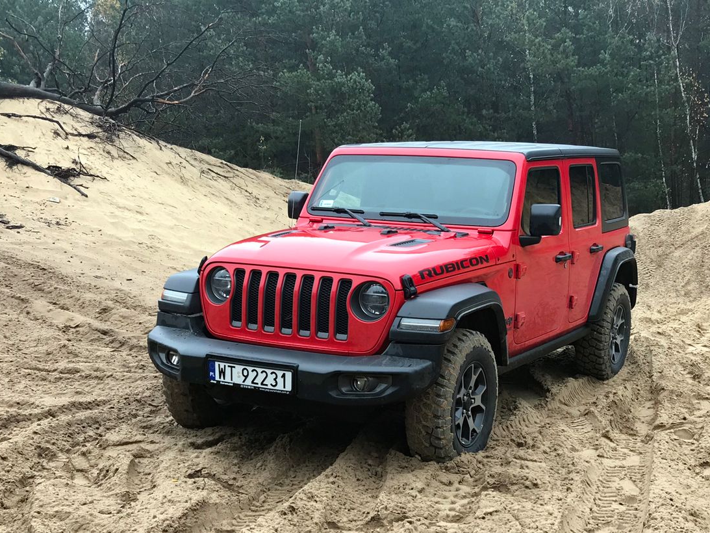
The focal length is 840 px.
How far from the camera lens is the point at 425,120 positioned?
95.1ft

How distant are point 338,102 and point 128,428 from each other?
71.6ft

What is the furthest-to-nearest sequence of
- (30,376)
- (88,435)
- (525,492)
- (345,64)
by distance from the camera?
(345,64) → (30,376) → (88,435) → (525,492)

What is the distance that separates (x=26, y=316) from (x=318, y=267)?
4.19 m

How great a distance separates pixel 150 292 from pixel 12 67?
75.0ft

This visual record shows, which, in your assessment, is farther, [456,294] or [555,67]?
[555,67]

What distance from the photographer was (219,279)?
16.0 ft

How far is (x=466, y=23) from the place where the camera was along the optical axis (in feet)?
99.6

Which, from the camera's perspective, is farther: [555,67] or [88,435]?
[555,67]

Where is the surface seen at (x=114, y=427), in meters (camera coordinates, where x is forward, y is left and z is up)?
(5.31, 1.50, -1.01)

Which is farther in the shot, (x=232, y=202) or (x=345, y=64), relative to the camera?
(x=345, y=64)

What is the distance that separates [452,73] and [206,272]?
26.5 metres

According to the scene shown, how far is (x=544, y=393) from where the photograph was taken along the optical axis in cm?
624

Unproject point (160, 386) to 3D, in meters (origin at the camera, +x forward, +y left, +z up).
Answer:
(6.17, 1.41, -0.87)

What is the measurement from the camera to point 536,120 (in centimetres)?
3072

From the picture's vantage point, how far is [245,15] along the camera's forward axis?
28581 mm

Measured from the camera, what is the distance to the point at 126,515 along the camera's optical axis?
398cm

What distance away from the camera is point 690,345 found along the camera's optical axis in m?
7.96

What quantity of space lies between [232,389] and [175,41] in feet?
81.8

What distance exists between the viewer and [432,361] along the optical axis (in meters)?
4.37

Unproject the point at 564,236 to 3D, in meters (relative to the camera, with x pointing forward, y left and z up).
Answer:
(6.03, -1.51, 0.22)

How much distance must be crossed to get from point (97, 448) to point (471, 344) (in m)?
2.25

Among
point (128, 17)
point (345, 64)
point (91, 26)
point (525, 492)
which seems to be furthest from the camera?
point (345, 64)
